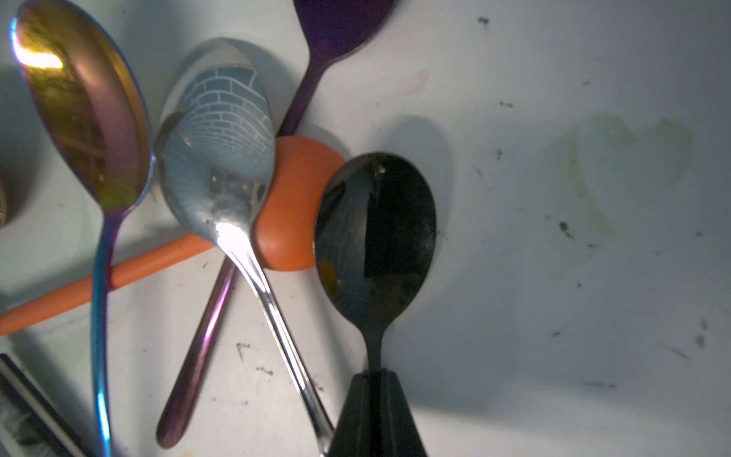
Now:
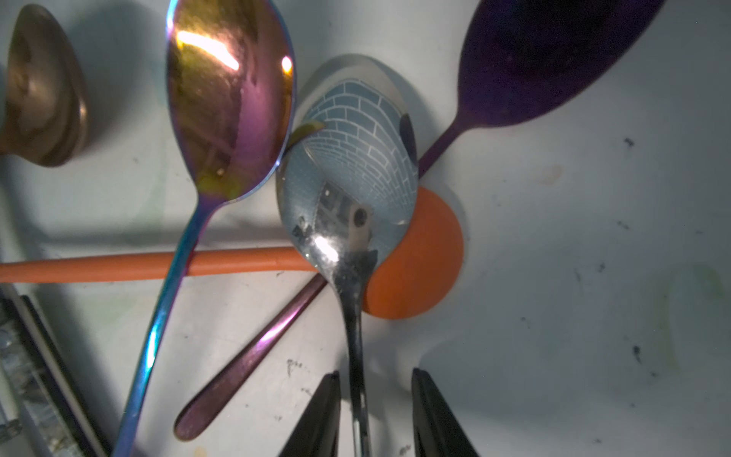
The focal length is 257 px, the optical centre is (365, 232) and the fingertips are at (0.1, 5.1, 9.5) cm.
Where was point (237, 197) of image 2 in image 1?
[134, 202]
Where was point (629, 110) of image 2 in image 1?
out of view
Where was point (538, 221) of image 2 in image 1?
[421, 130]
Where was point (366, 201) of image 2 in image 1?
[248, 172]
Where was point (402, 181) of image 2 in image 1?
[268, 141]
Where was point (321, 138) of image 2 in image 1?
[195, 123]
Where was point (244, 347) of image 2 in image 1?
[191, 343]
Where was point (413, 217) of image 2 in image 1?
[277, 168]
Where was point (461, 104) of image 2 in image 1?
[311, 47]
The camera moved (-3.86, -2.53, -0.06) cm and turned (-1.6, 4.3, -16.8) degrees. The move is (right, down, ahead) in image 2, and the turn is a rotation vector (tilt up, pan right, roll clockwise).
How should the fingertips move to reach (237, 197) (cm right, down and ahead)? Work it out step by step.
Match in image 1: (134, 202)
Lens distortion: small
With the camera's turn undone = (134, 202) rotated by (1.6, -4.3, 16.8) degrees = (117, 118)
Shift in x = 117 − 237 = -120 px
Pixels from centre = 117 − 365 = -248 px
Depth = (focal length × move right − pixels from centre × move ahead) ÷ shift = (257 × (-3.86) − (-248) × (-0.06)) ÷ (-120) = (-992.02 − 14.88) ÷ (-120) = -1006.9 ÷ (-120) = 8.4 cm
Right of the camera = (x − centre x) × depth ÷ focal length = (237 − 365) × 8.4 ÷ 257 = -4.2 cm
Down from the camera = (y − centre y) × depth ÷ focal length = (197 − 232) × 8.4 ÷ 257 = -1.1 cm
Offset = (right, down, depth) − fingertips = (-4.2, -1.1, 8.4) − (0.1, 5.1, 9.5) = (-4.3, -6.2, -1.1) cm
Between the fingers? no
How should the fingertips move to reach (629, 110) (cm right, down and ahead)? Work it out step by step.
Match in image 1: out of view, so can't triangulate
Depth ≈ 8.4 cm
Right of the camera ≈ 8.7 cm
Down from the camera ≈ -3.7 cm
Offset = (right, down, depth) − fingertips = (8.7, -3.7, 8.4) − (0.1, 5.1, 9.5) = (8.6, -8.8, -1.1) cm
Between the fingers? no
